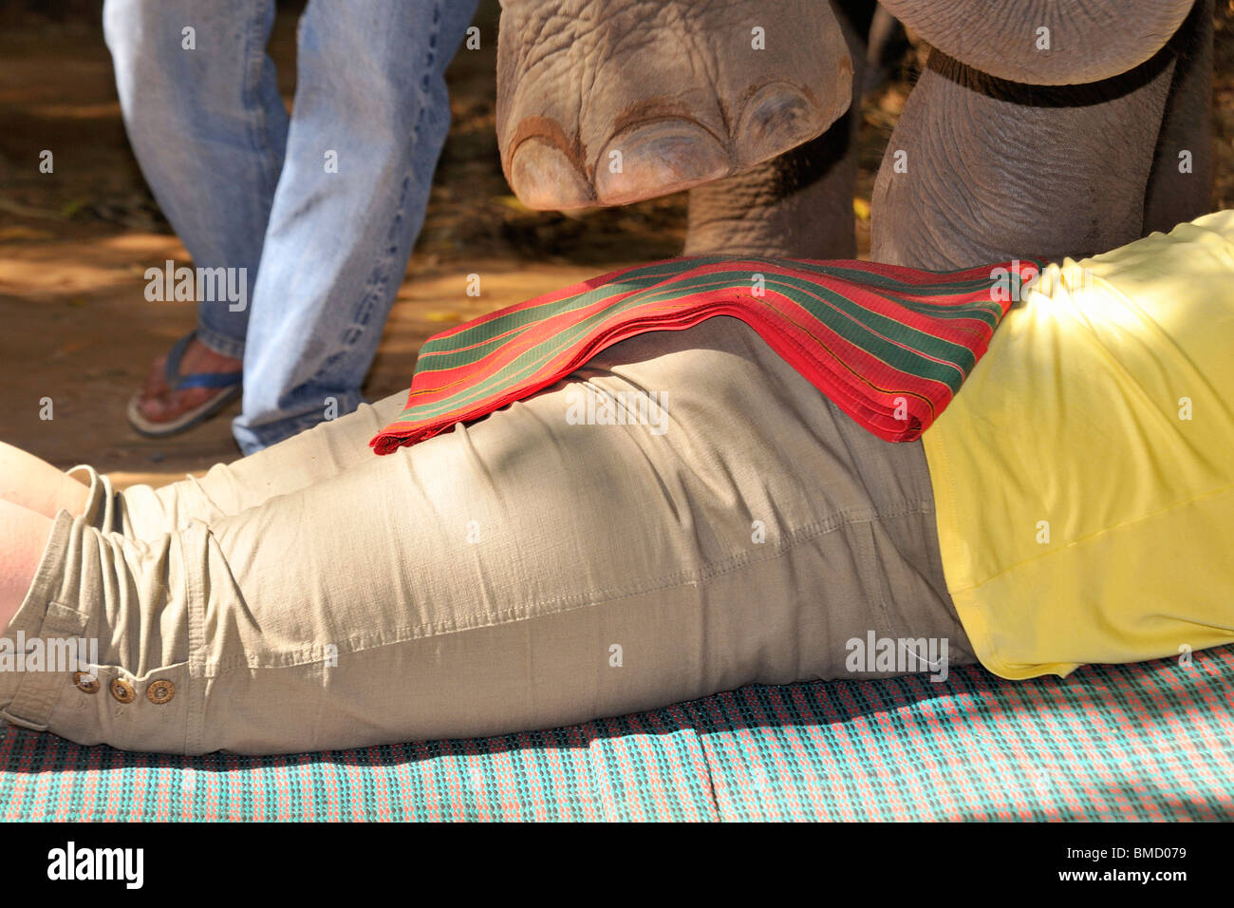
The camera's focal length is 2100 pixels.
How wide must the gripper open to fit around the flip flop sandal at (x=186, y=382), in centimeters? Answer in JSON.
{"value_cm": 9.7}
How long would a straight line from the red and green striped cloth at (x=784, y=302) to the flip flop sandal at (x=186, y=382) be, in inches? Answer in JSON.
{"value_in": 46.0}
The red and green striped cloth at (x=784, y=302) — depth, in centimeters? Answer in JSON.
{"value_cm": 173.4}
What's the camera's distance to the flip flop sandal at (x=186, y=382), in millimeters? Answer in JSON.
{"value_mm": 2677}
